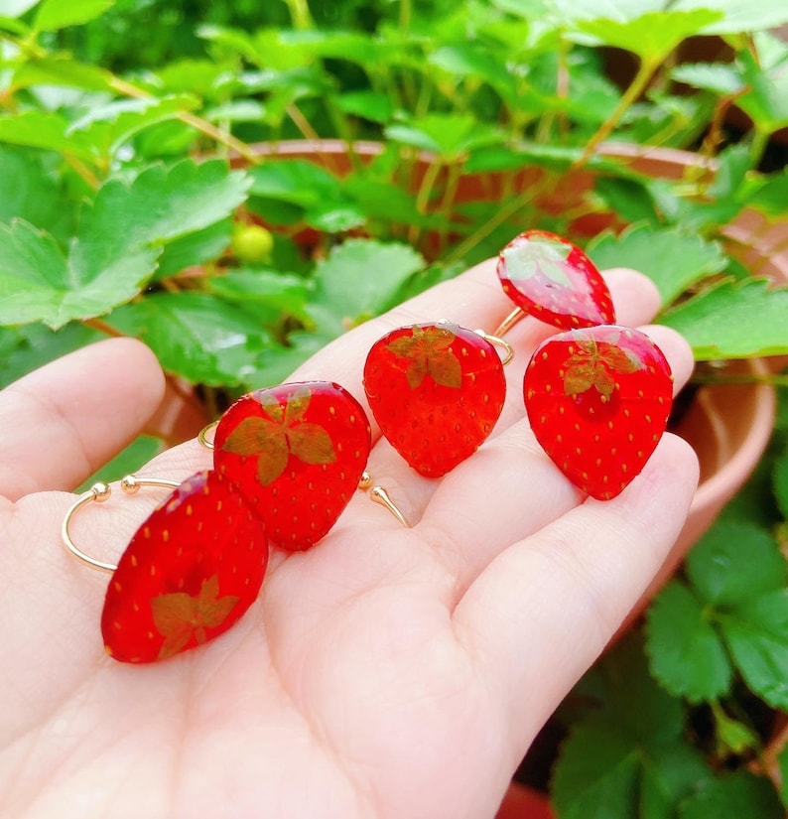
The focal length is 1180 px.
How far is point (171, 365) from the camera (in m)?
0.392
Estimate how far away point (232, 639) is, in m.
0.323
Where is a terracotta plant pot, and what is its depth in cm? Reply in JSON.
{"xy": [714, 410], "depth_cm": 44.4}
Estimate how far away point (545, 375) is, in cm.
35.8
